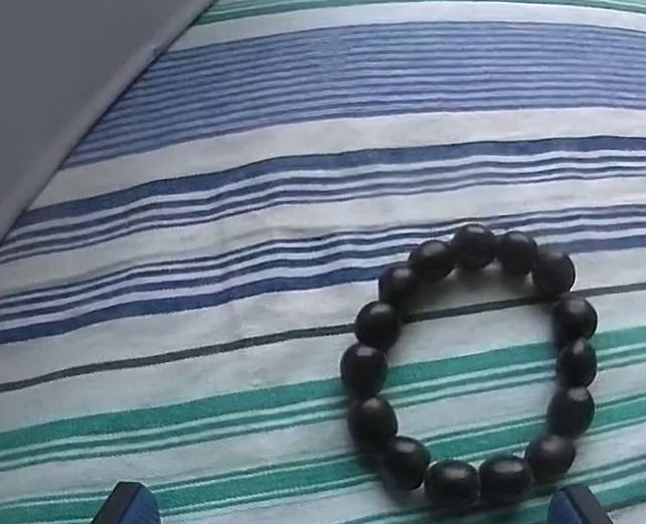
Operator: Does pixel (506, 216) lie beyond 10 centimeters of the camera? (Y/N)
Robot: Y.
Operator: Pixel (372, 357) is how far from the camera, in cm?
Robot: 15 centimeters.
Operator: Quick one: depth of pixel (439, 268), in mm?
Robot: 166 millimeters.
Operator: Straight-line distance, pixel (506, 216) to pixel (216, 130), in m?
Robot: 0.10 meters.
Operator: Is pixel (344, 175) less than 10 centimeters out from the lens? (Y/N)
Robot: N.
